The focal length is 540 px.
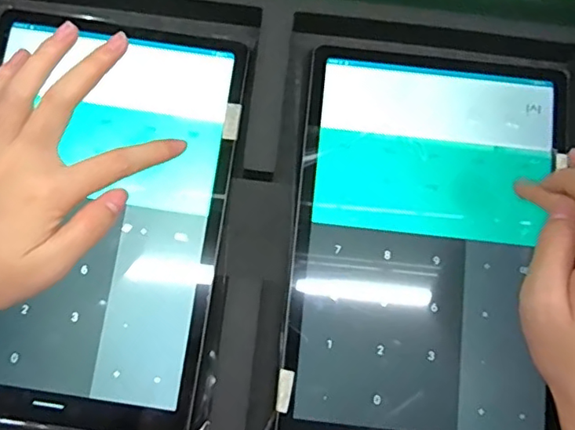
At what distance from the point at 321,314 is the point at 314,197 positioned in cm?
7.2

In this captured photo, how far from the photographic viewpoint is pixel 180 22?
1.197 feet

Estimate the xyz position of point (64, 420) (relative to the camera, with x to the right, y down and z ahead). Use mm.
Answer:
(-132, 121, 306)

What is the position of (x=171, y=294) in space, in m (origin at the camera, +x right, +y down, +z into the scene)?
(-0.072, 0.049, 0.325)

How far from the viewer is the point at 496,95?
0.360 meters

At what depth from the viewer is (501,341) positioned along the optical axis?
1.093 ft

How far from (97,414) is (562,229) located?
270 millimetres

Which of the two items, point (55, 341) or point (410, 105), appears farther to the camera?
point (410, 105)

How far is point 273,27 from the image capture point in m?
0.339

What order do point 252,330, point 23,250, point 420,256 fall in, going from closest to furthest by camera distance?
point 23,250 → point 252,330 → point 420,256

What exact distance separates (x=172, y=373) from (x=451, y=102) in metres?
0.245

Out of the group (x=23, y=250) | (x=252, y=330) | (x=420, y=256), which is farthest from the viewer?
(x=420, y=256)

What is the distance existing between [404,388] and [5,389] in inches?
9.32

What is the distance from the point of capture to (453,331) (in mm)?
333

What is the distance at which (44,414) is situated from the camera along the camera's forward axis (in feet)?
1.003

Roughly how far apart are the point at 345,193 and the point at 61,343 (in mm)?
196

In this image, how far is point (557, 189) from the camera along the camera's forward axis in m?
0.289

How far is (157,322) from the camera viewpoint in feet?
1.055

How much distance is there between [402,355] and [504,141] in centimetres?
15.1

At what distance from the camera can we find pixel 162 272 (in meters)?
0.327

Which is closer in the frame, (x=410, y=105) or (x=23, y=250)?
(x=23, y=250)

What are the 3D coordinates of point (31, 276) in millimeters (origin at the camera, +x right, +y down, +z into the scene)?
(-128, 30, 258)

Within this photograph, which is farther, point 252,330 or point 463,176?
point 463,176
